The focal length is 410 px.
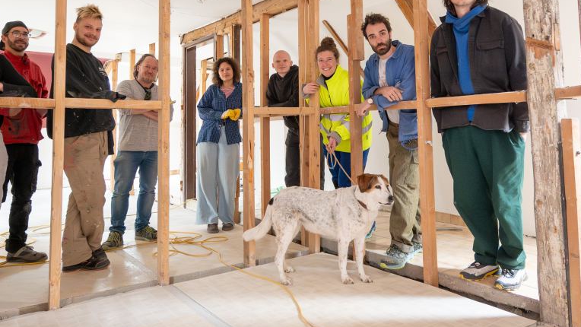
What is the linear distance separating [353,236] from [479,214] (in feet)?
2.36

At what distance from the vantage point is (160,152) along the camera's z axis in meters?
2.47

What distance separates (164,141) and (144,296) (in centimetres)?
93

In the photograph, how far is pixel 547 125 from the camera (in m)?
2.18

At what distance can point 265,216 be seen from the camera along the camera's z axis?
2.70 meters

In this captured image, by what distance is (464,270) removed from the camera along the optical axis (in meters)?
2.64

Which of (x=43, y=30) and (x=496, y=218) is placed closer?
(x=496, y=218)

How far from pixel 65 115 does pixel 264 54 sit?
5.91 feet

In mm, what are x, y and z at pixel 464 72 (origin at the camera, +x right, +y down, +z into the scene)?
(962, -523, 2461)

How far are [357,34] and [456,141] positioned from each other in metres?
1.02

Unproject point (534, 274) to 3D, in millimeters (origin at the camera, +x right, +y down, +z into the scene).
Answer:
(1502, 690, 2880)

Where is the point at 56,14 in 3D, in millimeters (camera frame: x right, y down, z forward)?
(-1232, -787, 1957)

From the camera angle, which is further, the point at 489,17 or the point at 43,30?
the point at 43,30

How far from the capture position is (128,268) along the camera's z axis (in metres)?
2.71

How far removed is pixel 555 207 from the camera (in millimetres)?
2196

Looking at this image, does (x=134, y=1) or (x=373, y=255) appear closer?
(x=373, y=255)

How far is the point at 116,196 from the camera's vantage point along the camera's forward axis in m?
3.27

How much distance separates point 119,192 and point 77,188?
793 millimetres

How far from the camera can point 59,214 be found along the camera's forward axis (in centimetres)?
208

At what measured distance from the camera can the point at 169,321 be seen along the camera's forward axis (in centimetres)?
199

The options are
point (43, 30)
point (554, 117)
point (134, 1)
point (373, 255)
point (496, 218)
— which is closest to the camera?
point (554, 117)

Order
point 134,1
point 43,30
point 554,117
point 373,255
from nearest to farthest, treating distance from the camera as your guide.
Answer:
point 554,117 → point 373,255 → point 134,1 → point 43,30

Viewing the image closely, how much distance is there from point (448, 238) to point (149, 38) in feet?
13.8
